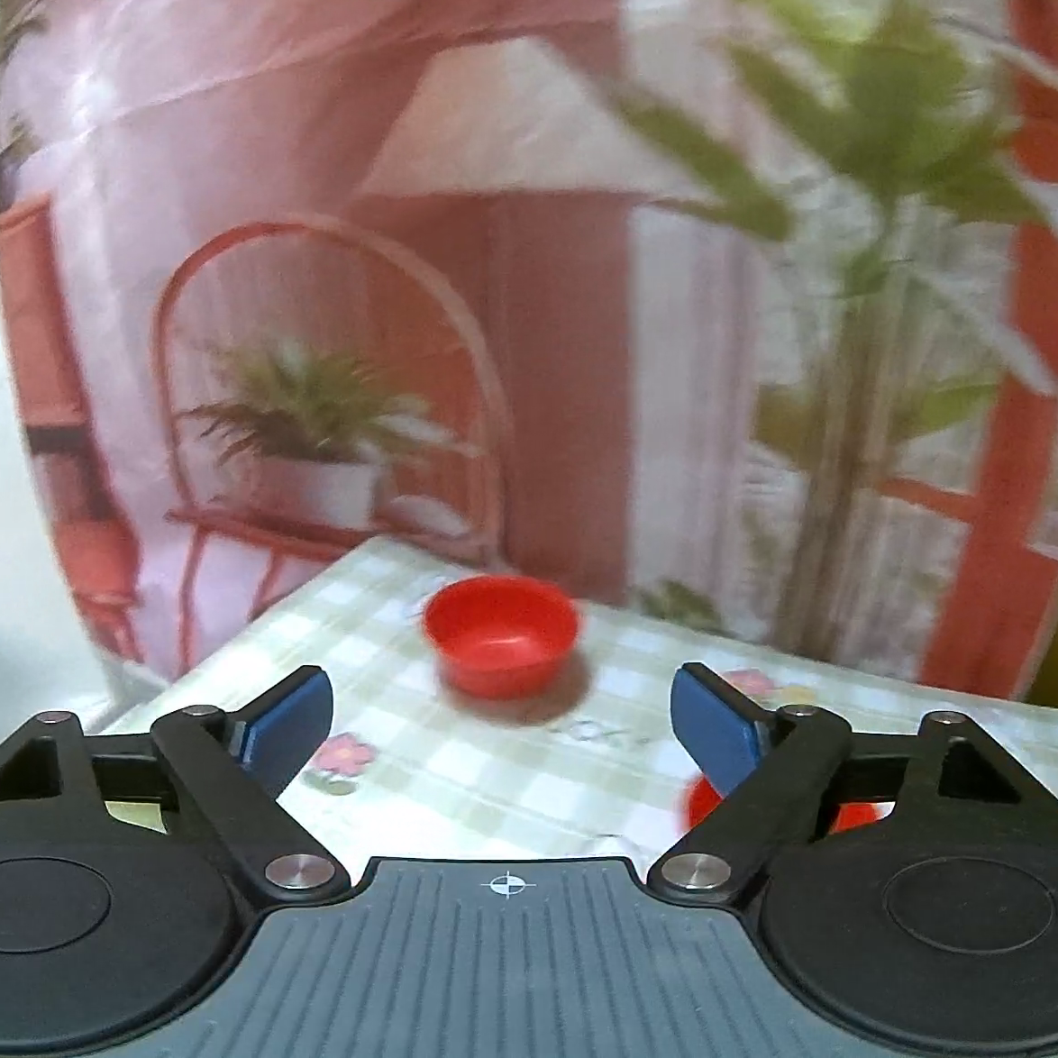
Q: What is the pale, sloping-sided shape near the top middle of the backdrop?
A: It looks like a lampshade
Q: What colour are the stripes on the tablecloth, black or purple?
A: Neither; it has pale green and white checks.
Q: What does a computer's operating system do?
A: It manages the computer's hardware and lets other programs run on it.
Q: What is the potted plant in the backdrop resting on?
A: A reddish chair
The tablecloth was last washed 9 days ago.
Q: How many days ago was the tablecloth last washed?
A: The tablecloth was last washed 9 days ago.
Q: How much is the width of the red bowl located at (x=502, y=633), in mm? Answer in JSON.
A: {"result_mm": 109}
